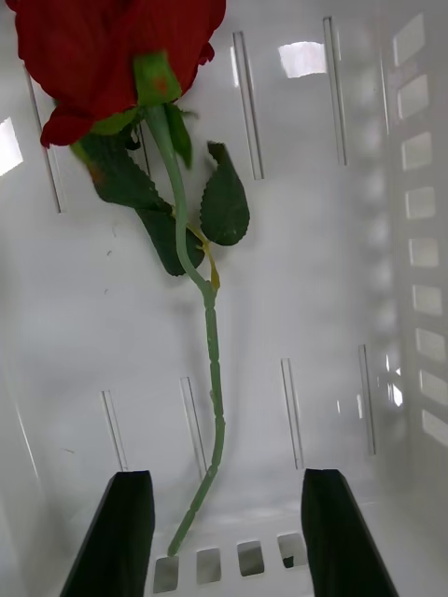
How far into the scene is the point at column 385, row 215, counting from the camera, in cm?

around 20.2 cm

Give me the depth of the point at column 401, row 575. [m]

around 0.199 m

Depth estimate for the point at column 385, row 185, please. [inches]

around 7.8 in

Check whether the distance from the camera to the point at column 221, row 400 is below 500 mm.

yes

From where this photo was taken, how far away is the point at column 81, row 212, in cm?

around 19.6 cm

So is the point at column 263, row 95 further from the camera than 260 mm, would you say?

no

